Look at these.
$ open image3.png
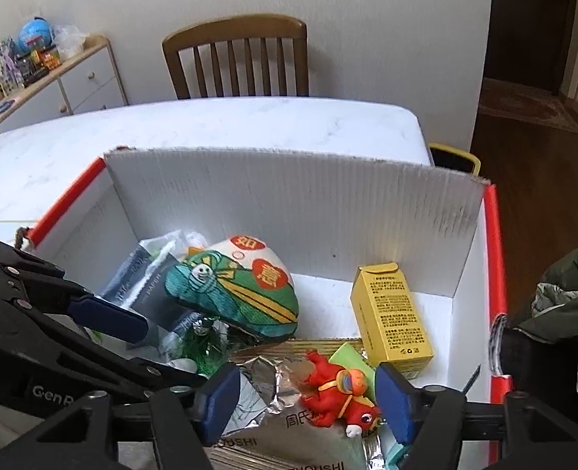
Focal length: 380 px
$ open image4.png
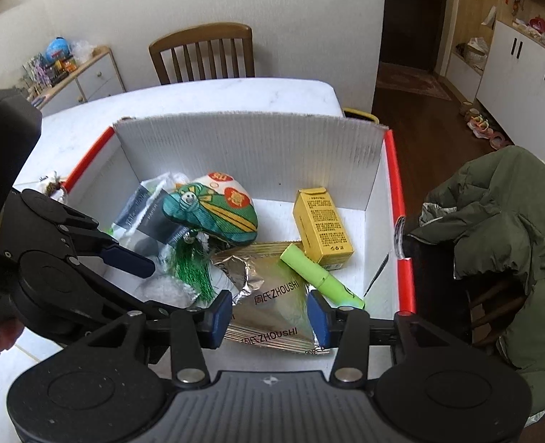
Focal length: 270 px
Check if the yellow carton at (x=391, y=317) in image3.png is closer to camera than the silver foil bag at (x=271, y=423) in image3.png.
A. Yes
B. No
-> B
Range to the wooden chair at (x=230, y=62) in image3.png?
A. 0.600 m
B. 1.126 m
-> B
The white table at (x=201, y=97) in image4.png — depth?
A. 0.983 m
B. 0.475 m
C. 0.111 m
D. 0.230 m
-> B
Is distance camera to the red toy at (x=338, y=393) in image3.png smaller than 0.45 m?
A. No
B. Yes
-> B
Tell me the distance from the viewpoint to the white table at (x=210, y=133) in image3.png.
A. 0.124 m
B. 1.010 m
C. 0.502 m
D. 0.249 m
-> C
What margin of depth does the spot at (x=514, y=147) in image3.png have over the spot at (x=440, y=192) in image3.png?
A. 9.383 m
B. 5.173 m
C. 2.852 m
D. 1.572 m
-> D
